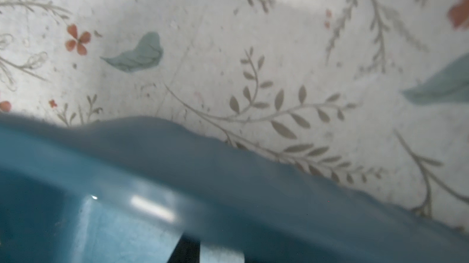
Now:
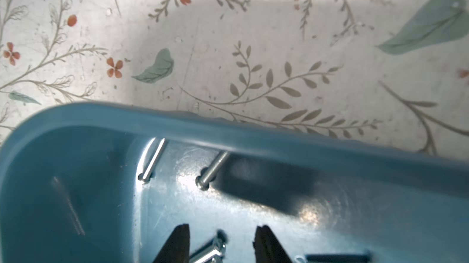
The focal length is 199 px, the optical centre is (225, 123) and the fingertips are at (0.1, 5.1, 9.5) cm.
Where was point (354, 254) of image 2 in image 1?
out of view
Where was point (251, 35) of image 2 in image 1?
[268, 44]
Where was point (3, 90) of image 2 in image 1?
out of view
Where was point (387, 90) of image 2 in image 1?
[400, 140]
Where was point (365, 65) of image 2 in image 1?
[384, 109]
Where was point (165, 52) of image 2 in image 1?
[153, 37]
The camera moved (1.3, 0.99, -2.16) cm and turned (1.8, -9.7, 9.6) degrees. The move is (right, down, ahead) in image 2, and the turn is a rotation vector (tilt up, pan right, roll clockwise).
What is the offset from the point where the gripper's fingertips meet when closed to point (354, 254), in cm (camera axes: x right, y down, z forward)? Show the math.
Same point in image 1: out of view, so can't triangulate
Depth by eye ~ 10.7 cm
Right of the camera ~ 7.0 cm
Down from the camera ~ 6.6 cm
Offset = (right, down, depth) - fingertips = (7.0, 6.6, 10.7) - (0.1, 5.1, 9.5) = (6.9, 1.5, 1.2) cm
Between the fingers? no
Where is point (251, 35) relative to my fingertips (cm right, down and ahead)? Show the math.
Same point in image 1: (268, 44)
Lens distortion: small
Corrected for the turn = (268, 44) rotated by (-1.8, 9.7, -9.6) degrees = (290, 39)
Shift in x = 290 - 251 = 39 px
Pixels from centre = 290 - 225 = 65 px
Depth = (focal length * move right - pixels from centre * move ahead) / shift = (199 * 1.3 - 65 * (-2.16)) / 39 = (258.7 - (-140.4)) / 39 = 399.1 / 39 = 10.2 cm
Right of the camera ~ 1.3 cm
Down from the camera ~ -4.2 cm
Offset = (right, down, depth) - fingertips = (1.3, -4.2, 10.2) - (0.1, 5.1, 9.5) = (1.2, -9.3, 0.7) cm
Between the fingers? no
